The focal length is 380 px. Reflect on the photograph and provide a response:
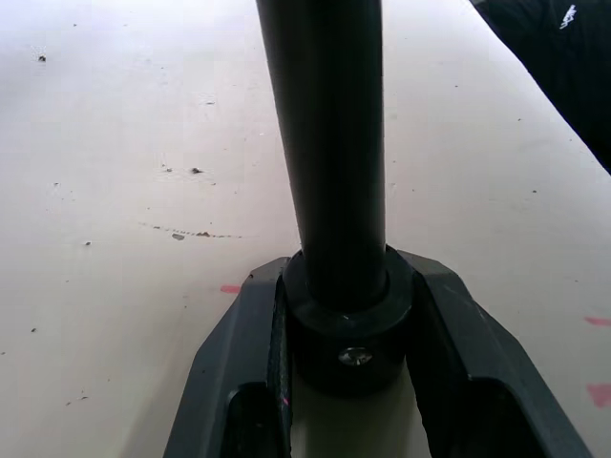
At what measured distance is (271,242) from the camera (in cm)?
12.0

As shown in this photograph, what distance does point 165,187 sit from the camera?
139mm

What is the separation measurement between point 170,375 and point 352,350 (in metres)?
0.048

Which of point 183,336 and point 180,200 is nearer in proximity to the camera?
point 183,336

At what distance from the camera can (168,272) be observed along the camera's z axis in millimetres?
112

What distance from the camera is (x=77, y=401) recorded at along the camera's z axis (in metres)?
0.086

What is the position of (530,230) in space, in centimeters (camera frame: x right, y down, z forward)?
(7.6, 0.0, 12.6)

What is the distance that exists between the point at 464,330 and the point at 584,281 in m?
0.074

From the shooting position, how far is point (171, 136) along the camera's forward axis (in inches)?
6.43

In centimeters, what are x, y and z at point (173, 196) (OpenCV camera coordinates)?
(-4.9, -1.2, 13.6)

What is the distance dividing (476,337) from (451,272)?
16 mm

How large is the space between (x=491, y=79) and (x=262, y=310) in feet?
0.685

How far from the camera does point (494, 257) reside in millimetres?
117

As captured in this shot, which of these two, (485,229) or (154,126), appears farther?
(154,126)

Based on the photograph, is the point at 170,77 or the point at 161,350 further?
the point at 170,77

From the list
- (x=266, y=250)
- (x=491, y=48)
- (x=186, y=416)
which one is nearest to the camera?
(x=186, y=416)

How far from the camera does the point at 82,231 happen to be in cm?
12.4

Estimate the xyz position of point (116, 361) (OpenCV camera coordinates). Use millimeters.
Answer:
(-48, 33, 93)

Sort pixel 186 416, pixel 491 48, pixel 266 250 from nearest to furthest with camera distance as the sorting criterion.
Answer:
pixel 186 416, pixel 266 250, pixel 491 48

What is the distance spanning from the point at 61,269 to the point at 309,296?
0.280 feet

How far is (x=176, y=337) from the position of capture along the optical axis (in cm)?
9.7

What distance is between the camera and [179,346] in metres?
0.095

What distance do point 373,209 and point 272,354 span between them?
3.0 cm
